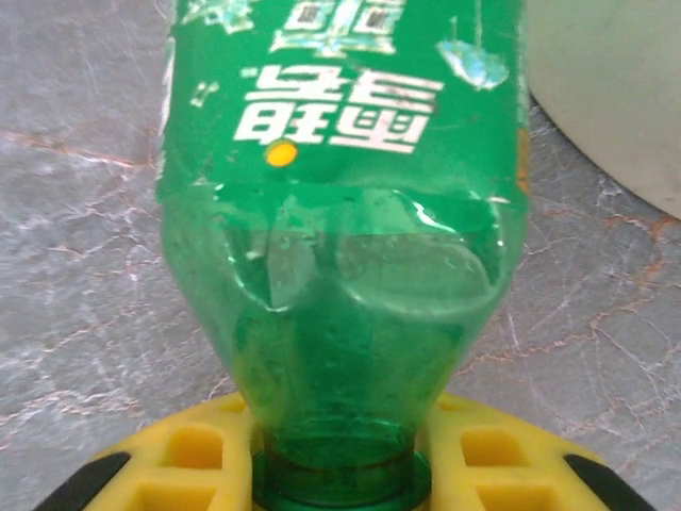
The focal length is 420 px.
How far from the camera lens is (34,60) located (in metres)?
0.119

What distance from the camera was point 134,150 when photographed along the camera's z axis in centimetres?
11.8

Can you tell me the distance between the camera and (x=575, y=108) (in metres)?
0.119

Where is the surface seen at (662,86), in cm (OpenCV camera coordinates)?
(7.3, -3.8, 9.5)

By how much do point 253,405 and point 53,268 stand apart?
80 millimetres

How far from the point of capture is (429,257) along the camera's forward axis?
5.6cm

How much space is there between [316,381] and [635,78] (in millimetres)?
103

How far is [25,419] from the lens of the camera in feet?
0.347

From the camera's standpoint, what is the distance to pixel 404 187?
0.180 ft

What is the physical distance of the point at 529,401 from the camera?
0.119 metres

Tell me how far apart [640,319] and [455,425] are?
3.50 inches

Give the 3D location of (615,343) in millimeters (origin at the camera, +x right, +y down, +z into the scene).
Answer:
(81, 27, 124)

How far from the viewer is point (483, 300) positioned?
61 millimetres

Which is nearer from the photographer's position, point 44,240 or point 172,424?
point 172,424

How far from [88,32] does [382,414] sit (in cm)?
13.4

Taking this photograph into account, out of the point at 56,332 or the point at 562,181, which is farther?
the point at 562,181

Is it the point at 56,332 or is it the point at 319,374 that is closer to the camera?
the point at 319,374

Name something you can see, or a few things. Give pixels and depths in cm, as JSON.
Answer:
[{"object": "green bottle", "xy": [341, 213], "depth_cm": 5.4}]
